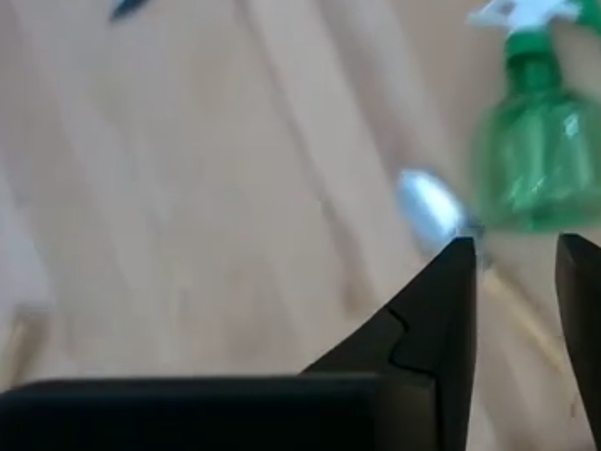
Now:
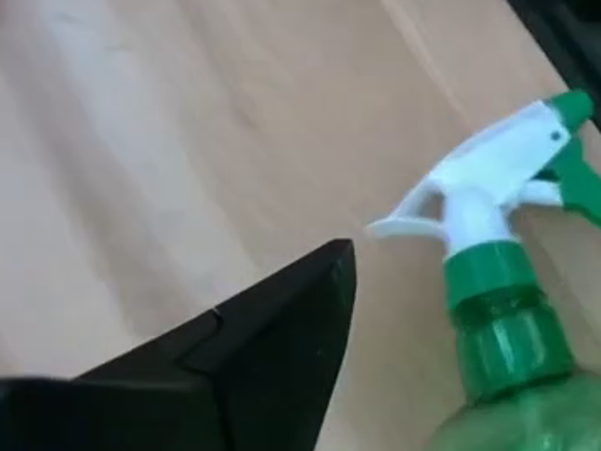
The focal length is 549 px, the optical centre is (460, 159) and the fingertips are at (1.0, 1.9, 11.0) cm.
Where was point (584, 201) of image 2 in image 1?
[592, 20]
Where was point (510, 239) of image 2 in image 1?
[544, 31]
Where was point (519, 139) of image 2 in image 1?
out of view
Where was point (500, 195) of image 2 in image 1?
[543, 8]
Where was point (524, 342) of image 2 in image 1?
[539, 72]
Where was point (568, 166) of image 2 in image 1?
out of view
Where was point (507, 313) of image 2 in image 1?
[534, 59]
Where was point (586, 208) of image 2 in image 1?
[594, 24]
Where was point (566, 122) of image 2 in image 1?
out of view
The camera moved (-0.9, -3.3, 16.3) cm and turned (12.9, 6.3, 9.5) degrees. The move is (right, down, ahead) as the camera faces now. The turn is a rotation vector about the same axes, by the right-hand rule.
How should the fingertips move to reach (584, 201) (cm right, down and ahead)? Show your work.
Same point in image 1: (592, 20)
Lens distortion: small
Without the rotation = (592, 20) rotated by (-12.9, -6.3, -9.5) degrees = (513, 134)
Disparity in x = 513 - 584 = -71 px
Pixels from centre = 513 - 460 = 53 px
Depth = (focal length × move right - pixels from centre × move ahead) / disparity = (549 × (-0.9) - 53 × 16.3) / (-71) = (-494.1 - 863.9) / (-71) = -1358 / (-71) = 19.1 cm
Right of the camera = (x - centre x) × depth / focal length = (584 - 460) × 19.1 / 549 = 4.3 cm
Down from the camera = (y - centre y) × depth / focal length = (201 - 159) × 19.1 / 549 = 1.5 cm
From the fingertips = (right, down, depth) - fingertips = (4.3, 1.5, 19.1) - (1.0, 1.9, 11.0) = (3.3, -0.4, 8.1) cm
Is that point where the fingertips would close? no
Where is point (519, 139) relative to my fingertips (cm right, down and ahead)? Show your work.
Same point in image 1: out of view, so can't triangulate
Depth ≈ 18.5 cm
Right of the camera = (x - centre x) × depth / focal length = (519 - 460) × 18.5 / 549 = 2.0 cm
Down from the camera = (y - centre y) × depth / focal length = (139 - 159) × 18.5 / 549 = -0.7 cm
From the fingertips = (right, down, depth) - fingertips = (2.0, -0.7, 18.5) - (1.0, 1.9, 11.0) = (1.0, -2.6, 7.5) cm
Is that point where the fingertips would close? no
